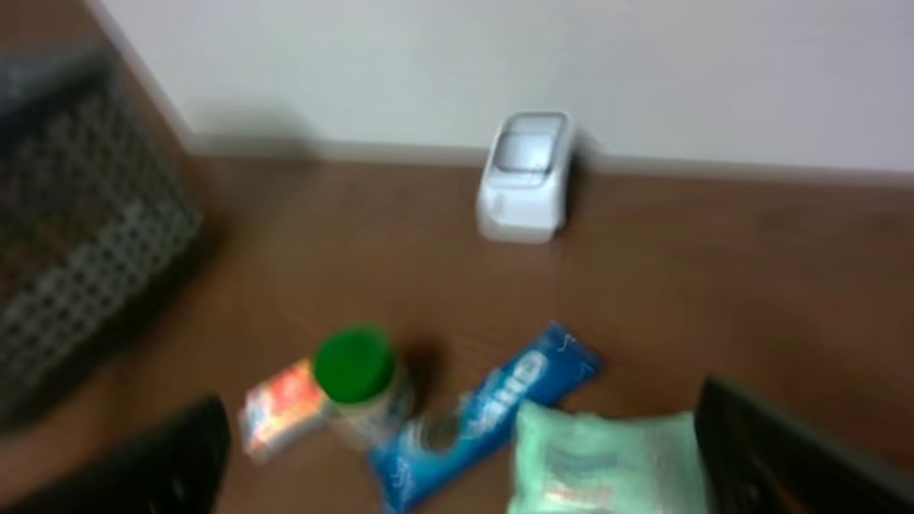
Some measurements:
the green cap @ x=353, y=357 width across:
6.2cm.
